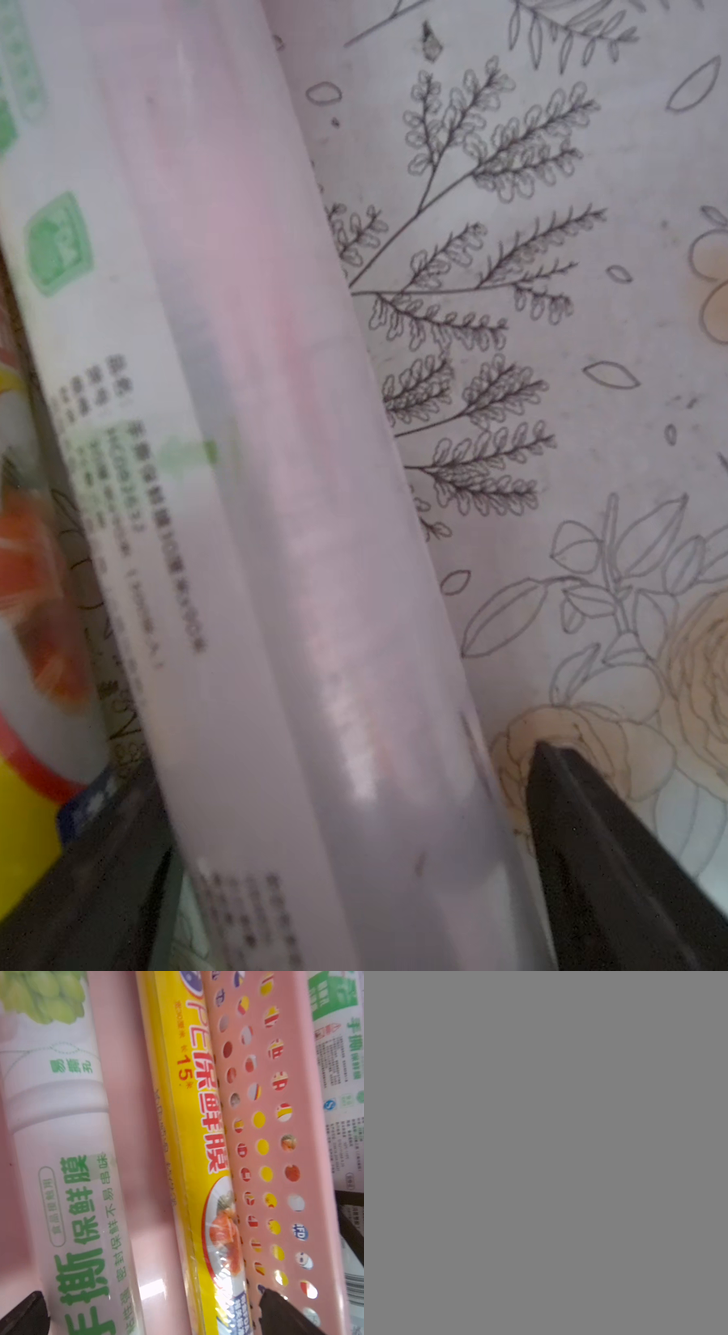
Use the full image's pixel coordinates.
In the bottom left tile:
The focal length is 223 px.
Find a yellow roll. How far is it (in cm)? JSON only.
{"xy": [192, 1103], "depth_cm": 12.8}
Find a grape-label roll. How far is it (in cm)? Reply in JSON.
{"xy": [61, 1137], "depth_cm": 8.5}
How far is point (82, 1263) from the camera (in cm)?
8.5
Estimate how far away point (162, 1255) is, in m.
0.160
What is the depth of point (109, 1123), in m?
0.100
